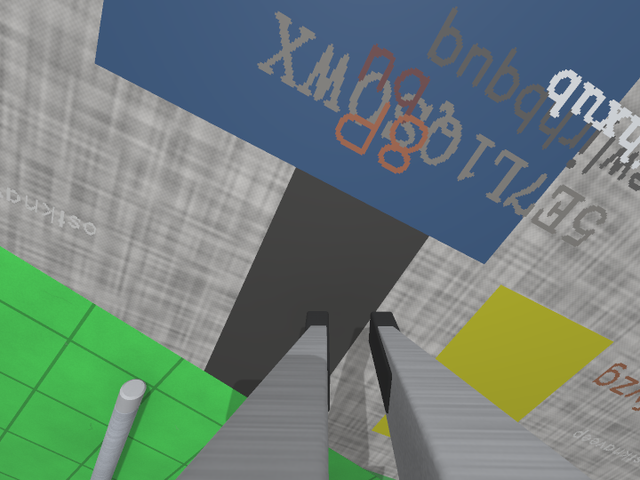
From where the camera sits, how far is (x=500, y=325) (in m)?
0.121

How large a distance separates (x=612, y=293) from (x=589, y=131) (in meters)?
0.076

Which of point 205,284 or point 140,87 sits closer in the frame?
point 140,87

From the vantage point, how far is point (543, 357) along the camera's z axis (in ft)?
0.418

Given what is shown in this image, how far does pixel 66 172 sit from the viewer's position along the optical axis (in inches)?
3.88

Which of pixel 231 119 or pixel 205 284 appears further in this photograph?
pixel 205 284

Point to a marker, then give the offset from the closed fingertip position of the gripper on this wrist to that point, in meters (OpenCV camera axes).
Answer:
[118, 428], offset (-0.121, 0.066, 0.032)

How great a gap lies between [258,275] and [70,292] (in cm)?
9.0

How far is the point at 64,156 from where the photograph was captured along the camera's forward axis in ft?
0.316

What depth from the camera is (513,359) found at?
0.420 ft

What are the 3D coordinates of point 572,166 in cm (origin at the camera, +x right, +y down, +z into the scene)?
(9.5, -2.7, 9.4)

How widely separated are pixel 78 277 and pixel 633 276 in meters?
0.248

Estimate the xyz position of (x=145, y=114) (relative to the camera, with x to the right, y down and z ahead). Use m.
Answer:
(-0.063, -0.045, 0.091)

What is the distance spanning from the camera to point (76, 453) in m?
0.164

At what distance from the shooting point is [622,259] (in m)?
0.107

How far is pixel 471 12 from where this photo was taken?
0.078m

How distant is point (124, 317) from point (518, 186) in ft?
0.604
